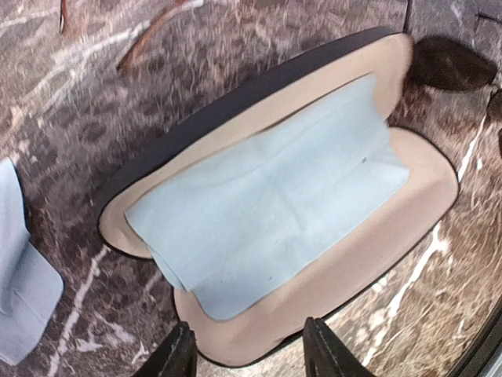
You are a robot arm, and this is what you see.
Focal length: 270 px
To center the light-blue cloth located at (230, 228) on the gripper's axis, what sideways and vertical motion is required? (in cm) 0.8 cm left; 2.5 cm up
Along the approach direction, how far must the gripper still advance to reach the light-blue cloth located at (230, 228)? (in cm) 3.5 cm
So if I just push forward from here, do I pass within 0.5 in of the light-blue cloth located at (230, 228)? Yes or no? no
